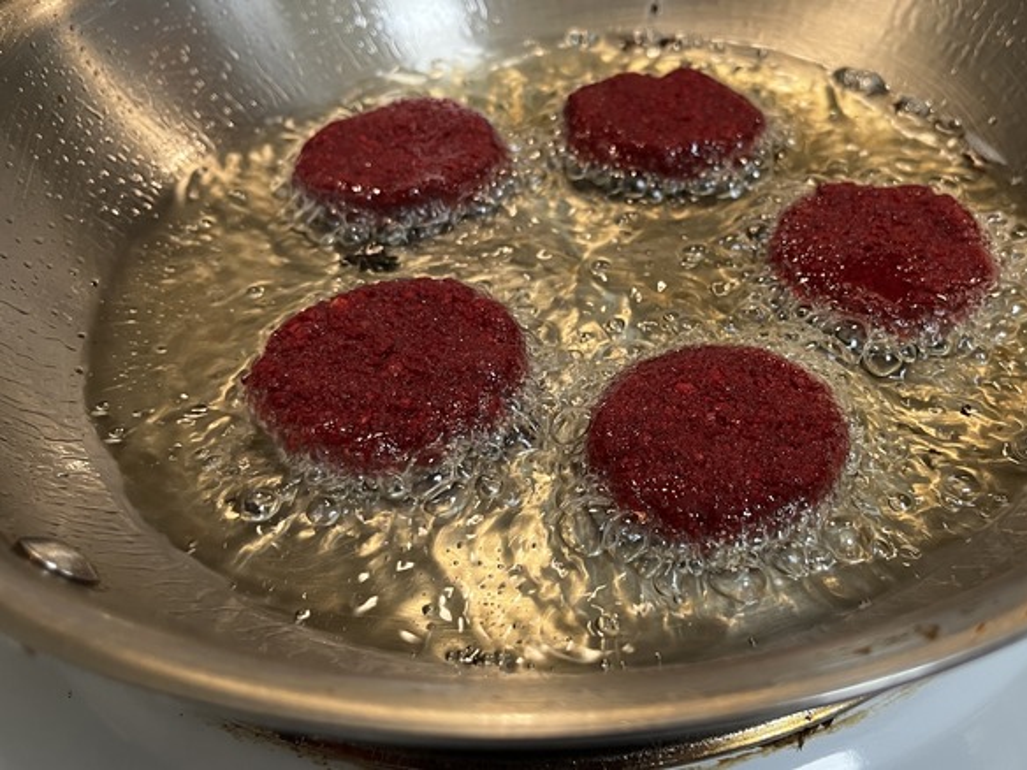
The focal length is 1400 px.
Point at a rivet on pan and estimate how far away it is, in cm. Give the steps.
Position in the image: (58, 559)
Edge pixels: (20, 540), (99, 579)
Apparent size = sqrt((99 - 20)**2 + (579 - 540)**2) = 88 px
True size ~ 1.6 cm
Distance = focal length * true size / apparent size = 1400 * 1.6 / 88 = 25.5 cm
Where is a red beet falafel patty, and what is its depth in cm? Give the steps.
Position in the image: (387, 373)
Edge pixels: (250, 405), (521, 345)
Apparent size = sqrt((521 - 250)**2 + (405 - 345)**2) = 278 px
True size ~ 5.9 cm
Distance = focal length * true size / apparent size = 1400 * 5.9 / 278 = 29.7 cm
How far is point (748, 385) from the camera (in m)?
0.290
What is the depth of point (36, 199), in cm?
32.7
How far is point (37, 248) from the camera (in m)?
0.322
